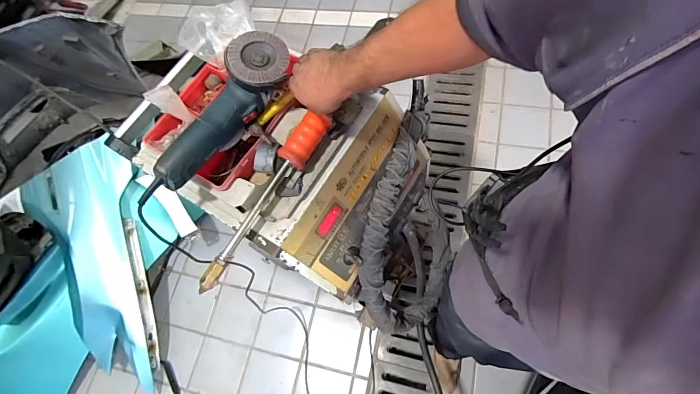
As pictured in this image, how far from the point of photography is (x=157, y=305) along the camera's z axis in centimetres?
144.2

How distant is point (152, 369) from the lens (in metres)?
1.35

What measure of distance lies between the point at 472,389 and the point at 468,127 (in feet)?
3.46

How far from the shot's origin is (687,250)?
0.649 ft

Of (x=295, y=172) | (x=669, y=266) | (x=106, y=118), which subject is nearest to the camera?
(x=669, y=266)

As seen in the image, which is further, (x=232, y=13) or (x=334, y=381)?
(x=334, y=381)

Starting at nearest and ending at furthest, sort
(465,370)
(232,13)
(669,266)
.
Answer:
(669,266) → (232,13) → (465,370)

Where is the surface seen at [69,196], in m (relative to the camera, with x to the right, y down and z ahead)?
(-1.102, -0.001, 1.405)

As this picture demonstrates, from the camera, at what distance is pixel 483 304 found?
0.55m

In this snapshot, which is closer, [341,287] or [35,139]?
[341,287]

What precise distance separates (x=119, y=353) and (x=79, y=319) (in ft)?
0.65

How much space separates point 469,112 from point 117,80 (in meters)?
1.68

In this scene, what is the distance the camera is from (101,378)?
139.2 centimetres

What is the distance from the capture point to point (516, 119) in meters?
1.57

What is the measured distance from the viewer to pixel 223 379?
1344 millimetres

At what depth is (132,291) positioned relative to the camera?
1.40 m

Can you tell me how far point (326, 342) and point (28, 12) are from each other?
2.51 metres

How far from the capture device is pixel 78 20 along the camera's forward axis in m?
1.44

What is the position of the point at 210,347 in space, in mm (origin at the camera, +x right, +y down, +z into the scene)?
(-536, 578, 1376)

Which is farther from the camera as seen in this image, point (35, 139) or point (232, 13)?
point (35, 139)

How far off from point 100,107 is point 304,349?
1.48m

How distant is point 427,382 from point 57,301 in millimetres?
1413

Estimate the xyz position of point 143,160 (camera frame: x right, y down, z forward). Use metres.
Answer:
(-0.401, -0.070, 0.698)
